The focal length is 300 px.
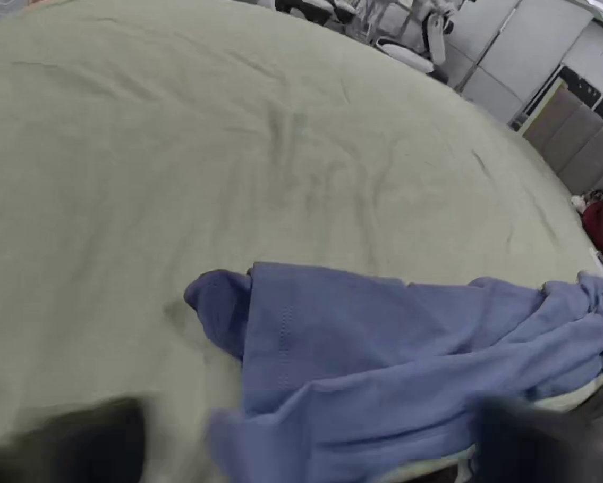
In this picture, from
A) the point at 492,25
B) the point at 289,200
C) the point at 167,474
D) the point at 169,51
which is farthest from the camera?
the point at 492,25

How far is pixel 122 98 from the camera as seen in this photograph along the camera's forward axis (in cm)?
24.7

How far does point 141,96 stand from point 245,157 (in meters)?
0.139

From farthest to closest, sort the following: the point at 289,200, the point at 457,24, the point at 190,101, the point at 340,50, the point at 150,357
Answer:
the point at 457,24
the point at 340,50
the point at 190,101
the point at 289,200
the point at 150,357

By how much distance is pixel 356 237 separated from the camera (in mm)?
234

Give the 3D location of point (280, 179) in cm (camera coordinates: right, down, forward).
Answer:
(-1.7, -5.1, 24.5)

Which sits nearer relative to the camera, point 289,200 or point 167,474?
point 167,474

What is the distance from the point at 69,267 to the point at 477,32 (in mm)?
4212

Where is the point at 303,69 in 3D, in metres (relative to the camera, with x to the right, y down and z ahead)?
(0.000, -0.288, 0.455)

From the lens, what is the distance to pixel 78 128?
204mm

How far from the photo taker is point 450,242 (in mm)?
285

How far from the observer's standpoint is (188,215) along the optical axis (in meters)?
0.190

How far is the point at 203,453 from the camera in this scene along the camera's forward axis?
0.111 m

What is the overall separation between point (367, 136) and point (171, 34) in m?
0.374

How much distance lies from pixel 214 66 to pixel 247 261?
314 millimetres

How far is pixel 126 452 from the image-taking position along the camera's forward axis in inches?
2.50

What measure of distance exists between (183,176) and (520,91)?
10.614ft

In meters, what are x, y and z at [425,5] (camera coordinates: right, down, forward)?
(1.016, -2.015, 1.903)

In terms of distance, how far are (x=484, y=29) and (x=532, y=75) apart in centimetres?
108.7

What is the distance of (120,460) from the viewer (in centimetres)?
6.0

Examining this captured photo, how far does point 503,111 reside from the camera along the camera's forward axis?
2377 millimetres
